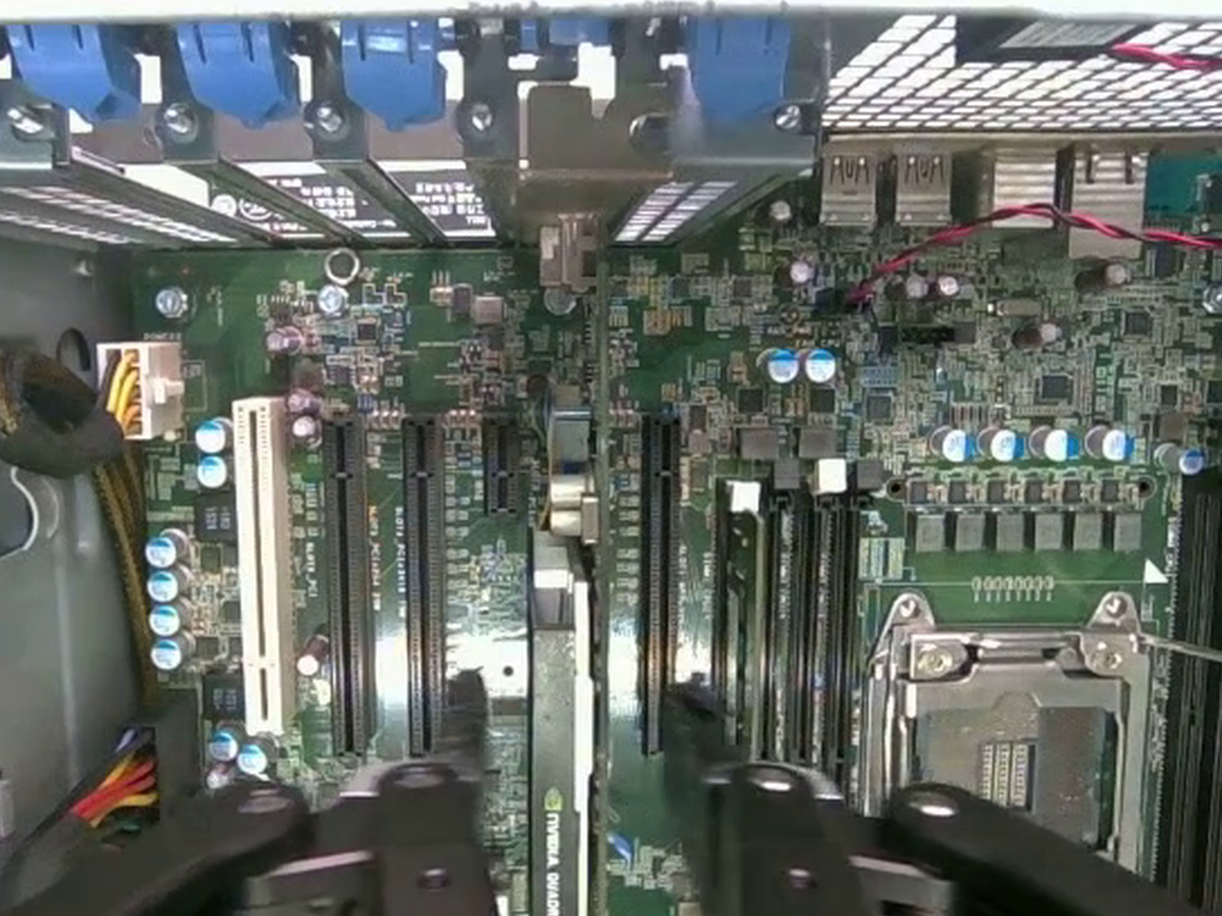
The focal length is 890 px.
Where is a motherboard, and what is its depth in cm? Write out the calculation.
Location: (881, 516)
Edge pixels: (157, 607), (1177, 549)
Apparent size = √((1177 − 157)² + (607 − 549)²) = 1022 px
True size ≈ 26.9 cm
Depth = focal length × true size ÷ apparent size = 890 × 26.9 ÷ 1022 = 23.4 cm
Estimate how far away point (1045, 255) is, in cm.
21.1
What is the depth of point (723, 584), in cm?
23.4
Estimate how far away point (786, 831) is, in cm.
9.4
